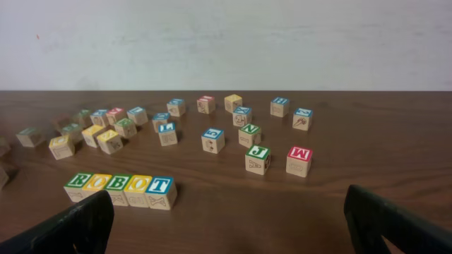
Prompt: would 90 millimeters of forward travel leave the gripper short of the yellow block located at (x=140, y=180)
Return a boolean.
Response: true

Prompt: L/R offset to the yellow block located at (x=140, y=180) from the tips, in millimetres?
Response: left 115 millimeters

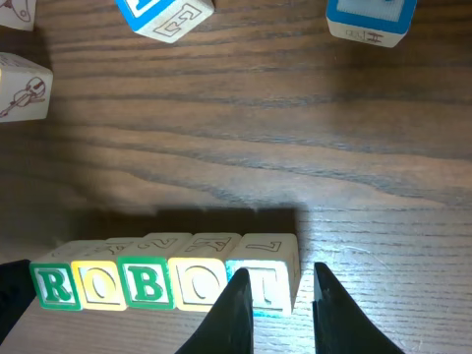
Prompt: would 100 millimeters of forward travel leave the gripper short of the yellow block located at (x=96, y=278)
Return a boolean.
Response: false

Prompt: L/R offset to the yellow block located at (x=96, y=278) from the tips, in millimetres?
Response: left 94 millimeters

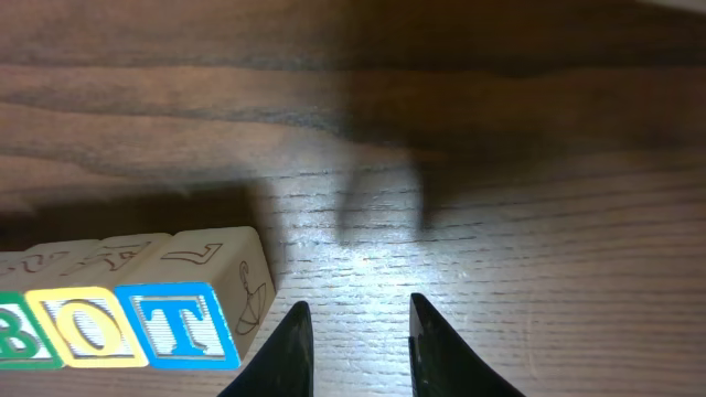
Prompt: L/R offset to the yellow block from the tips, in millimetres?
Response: left 77 millimeters

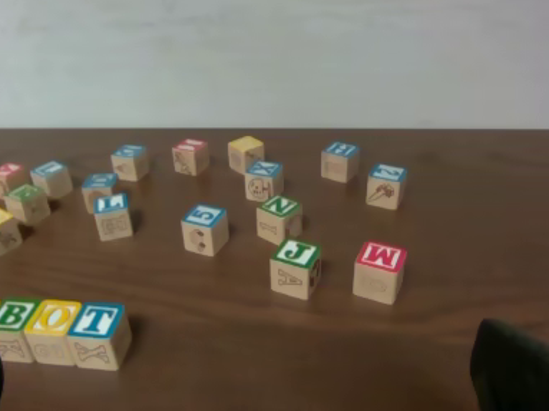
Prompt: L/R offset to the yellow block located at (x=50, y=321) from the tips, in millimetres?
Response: left 116 millimeters

